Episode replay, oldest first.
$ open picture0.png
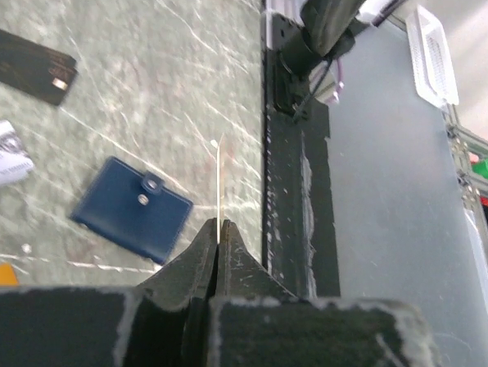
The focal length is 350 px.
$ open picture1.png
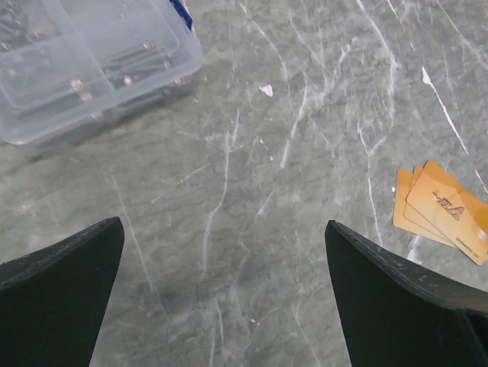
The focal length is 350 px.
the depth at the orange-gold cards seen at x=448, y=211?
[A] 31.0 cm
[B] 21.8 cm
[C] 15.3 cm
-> A
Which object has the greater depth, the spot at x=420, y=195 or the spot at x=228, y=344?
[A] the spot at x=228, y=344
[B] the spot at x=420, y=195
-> B
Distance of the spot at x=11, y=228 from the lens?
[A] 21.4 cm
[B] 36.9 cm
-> A
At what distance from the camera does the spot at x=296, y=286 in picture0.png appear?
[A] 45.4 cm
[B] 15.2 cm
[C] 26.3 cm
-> A
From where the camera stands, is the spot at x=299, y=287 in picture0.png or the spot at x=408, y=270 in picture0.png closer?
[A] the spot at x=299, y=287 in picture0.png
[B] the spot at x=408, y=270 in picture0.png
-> A
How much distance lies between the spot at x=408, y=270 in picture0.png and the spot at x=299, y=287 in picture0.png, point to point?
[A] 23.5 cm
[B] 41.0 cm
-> A
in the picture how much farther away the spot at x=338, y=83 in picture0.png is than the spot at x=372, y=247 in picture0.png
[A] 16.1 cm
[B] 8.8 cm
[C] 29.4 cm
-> B
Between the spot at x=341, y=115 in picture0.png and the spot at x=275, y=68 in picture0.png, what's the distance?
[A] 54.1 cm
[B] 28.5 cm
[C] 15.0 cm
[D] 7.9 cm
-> C
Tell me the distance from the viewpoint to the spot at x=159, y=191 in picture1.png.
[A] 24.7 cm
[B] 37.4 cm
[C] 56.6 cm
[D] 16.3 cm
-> A
